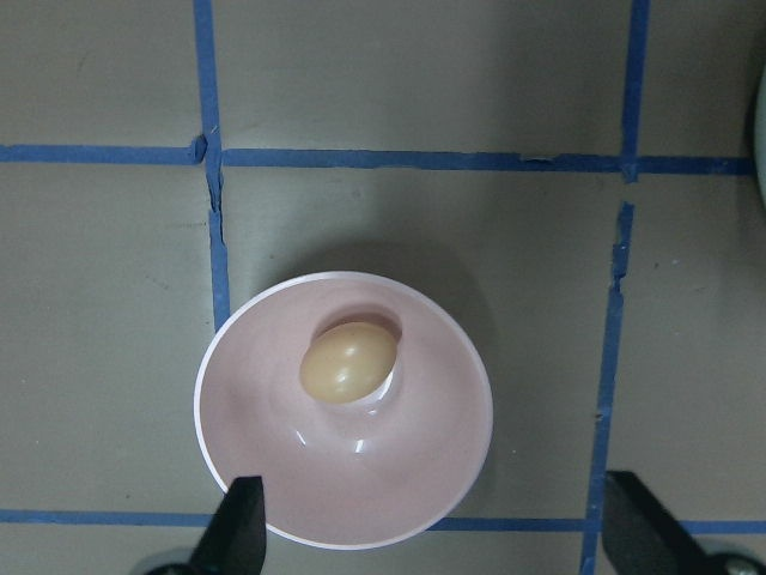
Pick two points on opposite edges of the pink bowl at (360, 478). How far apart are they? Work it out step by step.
Actual size: about 14.8 cm
Edge pixels: (233, 315), (455, 503)
Apparent size = sqrt((455 - 233)^2 + (503 - 315)^2) = 291 px
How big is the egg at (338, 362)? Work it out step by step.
Actual size: about 5.1 cm
Edge pixels: (302, 362), (394, 362)
Apparent size = 394 - 302 = 92 px
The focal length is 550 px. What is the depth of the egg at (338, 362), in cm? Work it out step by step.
Distance = focal length * actual size / apparent size = 550 * 5.1 / 92 = 30.5 cm
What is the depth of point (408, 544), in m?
0.376
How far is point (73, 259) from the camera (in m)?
0.330
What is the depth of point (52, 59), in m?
0.305
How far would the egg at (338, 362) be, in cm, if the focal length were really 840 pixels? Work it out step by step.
Distance = focal length * actual size / apparent size = 840 * 5.1 / 92 = 46.6 cm
